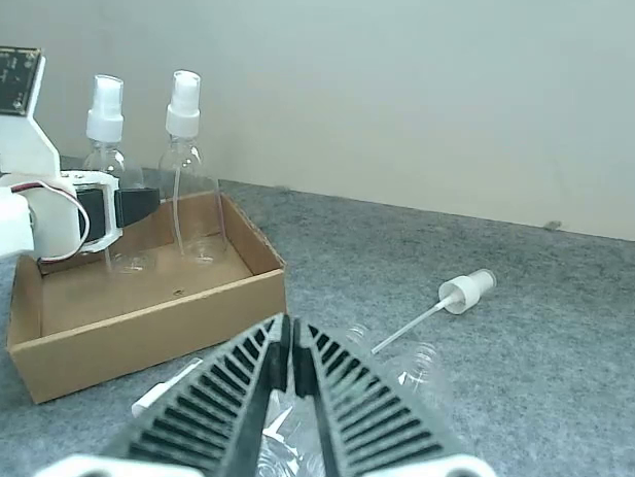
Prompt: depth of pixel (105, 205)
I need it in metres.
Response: approximately 0.284 metres

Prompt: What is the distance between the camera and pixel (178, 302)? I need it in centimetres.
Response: approximately 26.5 centimetres

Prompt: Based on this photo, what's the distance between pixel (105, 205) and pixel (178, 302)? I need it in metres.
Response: approximately 0.077 metres

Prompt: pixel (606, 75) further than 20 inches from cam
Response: nope

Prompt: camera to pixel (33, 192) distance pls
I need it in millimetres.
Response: approximately 253 millimetres

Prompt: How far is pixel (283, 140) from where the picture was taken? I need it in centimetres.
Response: approximately 48.0 centimetres

